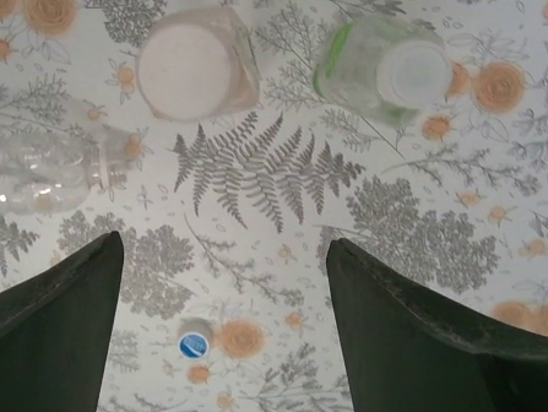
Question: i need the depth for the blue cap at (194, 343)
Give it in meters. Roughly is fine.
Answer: I'd estimate 0.43 m.

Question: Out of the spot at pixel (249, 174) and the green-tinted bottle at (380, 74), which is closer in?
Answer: Should be the green-tinted bottle at (380, 74).

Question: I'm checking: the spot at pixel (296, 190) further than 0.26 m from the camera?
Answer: yes

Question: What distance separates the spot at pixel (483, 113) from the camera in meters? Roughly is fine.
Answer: Around 0.40 m.

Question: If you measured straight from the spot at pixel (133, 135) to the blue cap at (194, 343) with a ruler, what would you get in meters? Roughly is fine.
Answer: Looks like 0.19 m.

